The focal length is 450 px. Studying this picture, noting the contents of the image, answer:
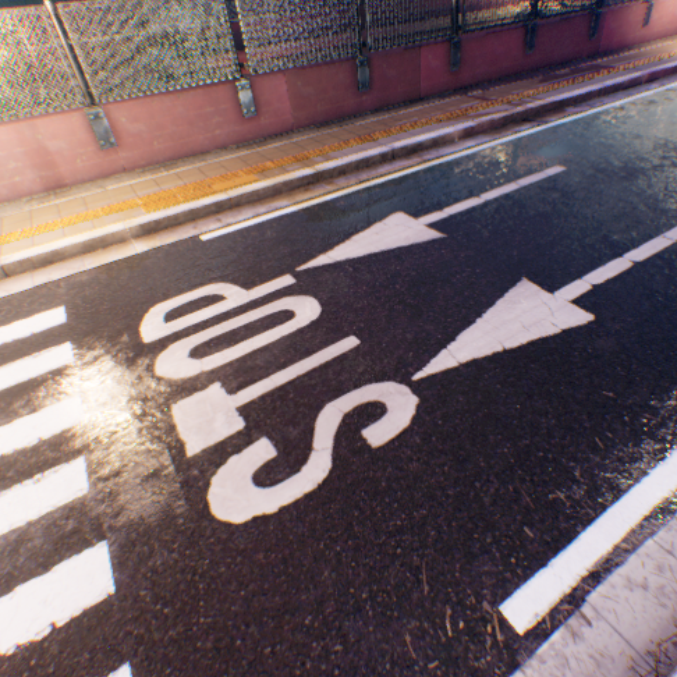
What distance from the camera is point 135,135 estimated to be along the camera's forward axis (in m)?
7.11

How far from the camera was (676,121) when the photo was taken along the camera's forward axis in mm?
7334

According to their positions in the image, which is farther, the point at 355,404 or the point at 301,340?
the point at 301,340

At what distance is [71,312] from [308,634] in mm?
4000

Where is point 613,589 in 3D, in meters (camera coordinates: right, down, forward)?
(1.39, 1.26, 2.21)

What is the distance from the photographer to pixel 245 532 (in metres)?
2.73

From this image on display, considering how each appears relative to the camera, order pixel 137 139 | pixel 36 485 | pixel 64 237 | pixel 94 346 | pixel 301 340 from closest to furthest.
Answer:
pixel 36 485 < pixel 301 340 < pixel 94 346 < pixel 64 237 < pixel 137 139

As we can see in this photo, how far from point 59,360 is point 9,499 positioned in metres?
1.42

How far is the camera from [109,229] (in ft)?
19.0

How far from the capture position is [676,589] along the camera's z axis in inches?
85.3

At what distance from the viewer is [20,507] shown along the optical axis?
3074mm

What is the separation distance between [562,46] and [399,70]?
16.4 feet

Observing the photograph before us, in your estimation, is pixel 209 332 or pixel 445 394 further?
pixel 209 332

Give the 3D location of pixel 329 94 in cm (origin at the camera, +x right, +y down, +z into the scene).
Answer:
(-15, -462, 822)

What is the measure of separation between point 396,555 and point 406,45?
9004mm

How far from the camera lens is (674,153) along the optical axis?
6.28m

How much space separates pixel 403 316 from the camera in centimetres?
409

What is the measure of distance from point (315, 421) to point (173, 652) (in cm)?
150

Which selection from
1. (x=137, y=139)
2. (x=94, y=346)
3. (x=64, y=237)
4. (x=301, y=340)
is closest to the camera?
(x=301, y=340)

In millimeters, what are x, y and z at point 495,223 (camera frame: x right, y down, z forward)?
(1916, -1405, 5244)

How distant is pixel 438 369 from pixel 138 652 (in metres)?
2.50

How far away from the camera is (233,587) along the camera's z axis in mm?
2508

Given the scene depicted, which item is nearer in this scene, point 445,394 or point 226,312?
point 445,394
